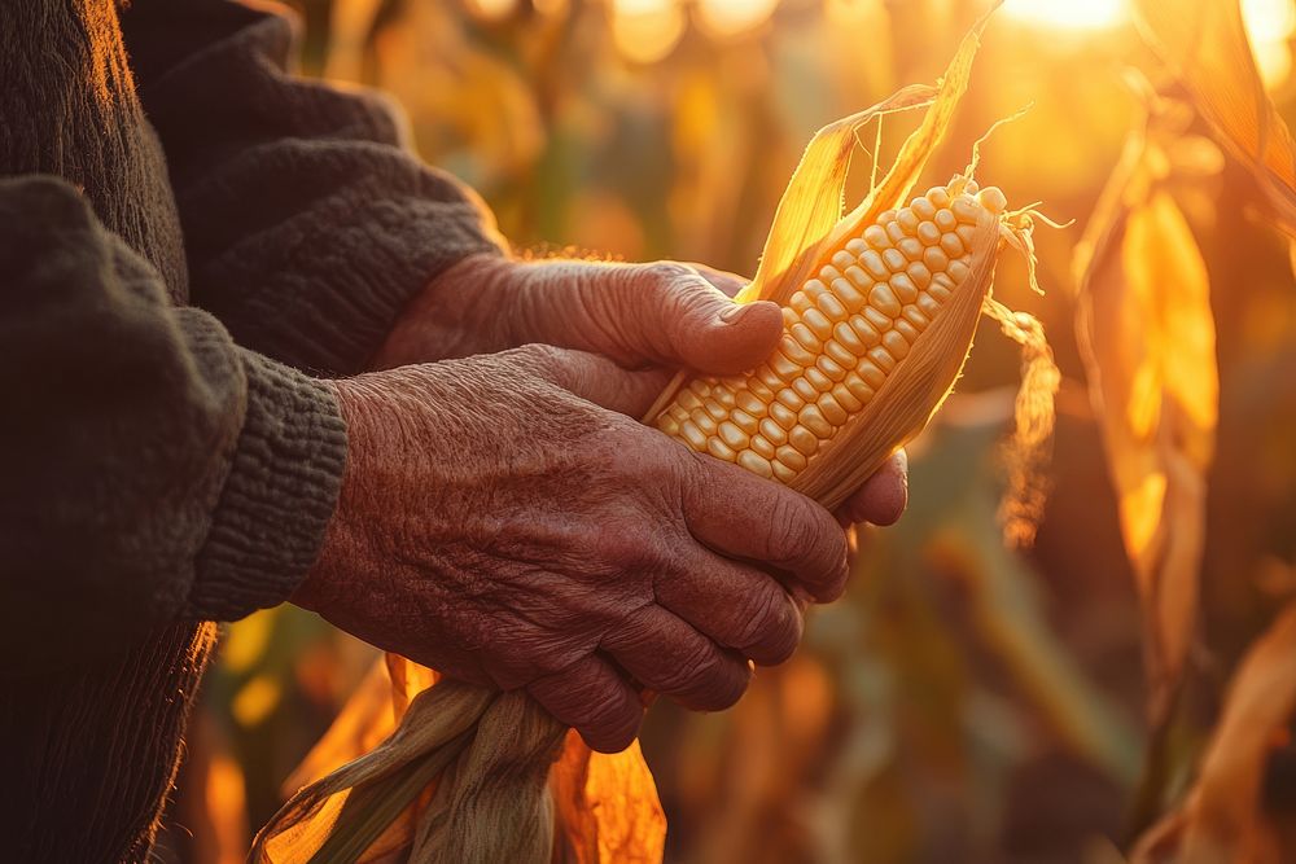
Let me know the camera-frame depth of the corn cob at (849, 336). 59.8 cm
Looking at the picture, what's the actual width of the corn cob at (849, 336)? 5.9 cm
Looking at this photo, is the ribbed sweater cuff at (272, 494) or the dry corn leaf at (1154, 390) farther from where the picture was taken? the dry corn leaf
